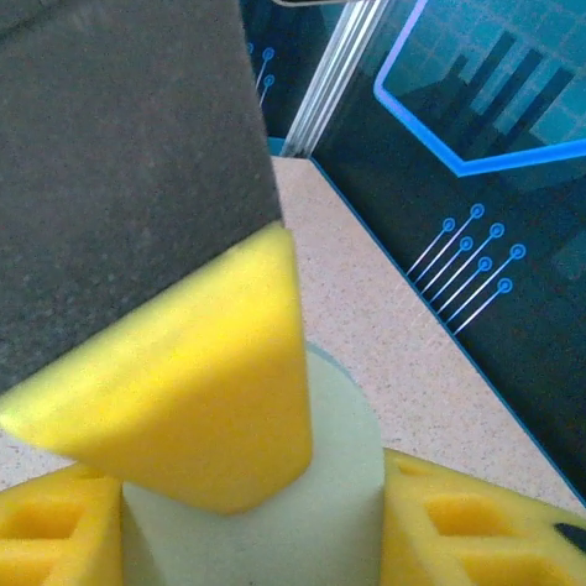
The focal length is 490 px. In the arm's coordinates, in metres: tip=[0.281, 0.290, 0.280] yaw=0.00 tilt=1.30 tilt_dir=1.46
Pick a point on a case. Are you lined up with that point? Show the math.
Case: pixel (341, 487)
Where the gripper would land if it went straight down: (251, 474)
Gap right in the image ≈ 0.008 m
Gap up in the image ≈ -0.010 m
Image right, in the arm's axes = (cos(yaw), sin(yaw)) = (cos(0.00), sin(0.00)) = (1.000, 0.000)
Image up, in the arm's axes = (-sin(yaw), cos(yaw)) = (0.000, 1.000)
Move = gap right * image right + gap up * image up = 0.008 * (1.000, 0.000) + (-0.010) * (0.000, 1.000) = (0.008, -0.010) m
New position = tip + move = (0.281, 0.290) + (0.008, -0.010) = (0.289, 0.280) m
Length of the move = sqrt(0.008^2 + (-0.010)^2) = 0.013 m
Lined up (within 0.02 m)? 0.013 < 0.02, so yes
